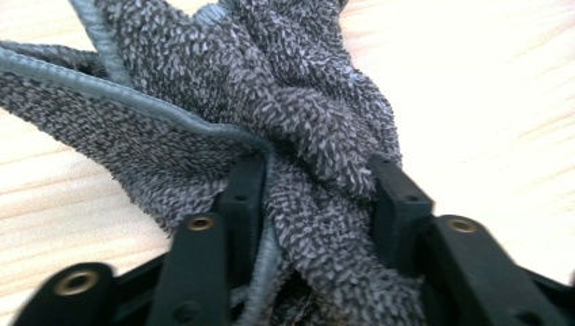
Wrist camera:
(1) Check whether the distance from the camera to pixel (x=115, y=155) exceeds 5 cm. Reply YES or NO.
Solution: YES
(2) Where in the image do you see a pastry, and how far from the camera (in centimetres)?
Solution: Not in frame
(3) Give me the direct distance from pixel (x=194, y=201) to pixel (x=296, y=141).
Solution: 3.6 cm
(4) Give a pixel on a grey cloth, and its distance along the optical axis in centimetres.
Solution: (x=224, y=102), 9.2 cm
